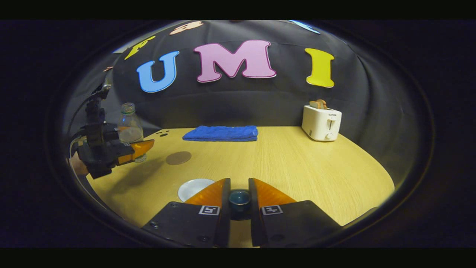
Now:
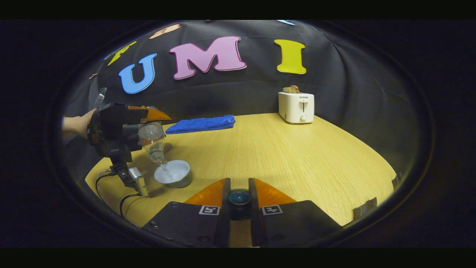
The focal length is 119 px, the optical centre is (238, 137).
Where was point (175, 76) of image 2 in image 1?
[199, 78]
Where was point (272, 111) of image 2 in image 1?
[295, 124]
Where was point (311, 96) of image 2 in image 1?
[339, 114]
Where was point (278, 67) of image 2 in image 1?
[307, 79]
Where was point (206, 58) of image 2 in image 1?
[234, 62]
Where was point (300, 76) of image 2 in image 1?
[327, 89]
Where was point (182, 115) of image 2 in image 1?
[203, 122]
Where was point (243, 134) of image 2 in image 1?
[267, 148]
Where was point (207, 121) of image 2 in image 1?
[230, 130]
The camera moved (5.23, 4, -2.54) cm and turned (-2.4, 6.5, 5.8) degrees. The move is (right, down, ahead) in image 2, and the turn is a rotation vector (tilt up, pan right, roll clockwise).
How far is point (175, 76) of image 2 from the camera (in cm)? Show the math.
Match in image 1: (199, 78)
Lens distortion: too large to triangulate
Estimated depth ~ 50.8 cm
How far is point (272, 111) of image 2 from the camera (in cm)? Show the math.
Match in image 1: (295, 124)
Lens distortion: too large to triangulate
Estimated depth ~ 72.4 cm
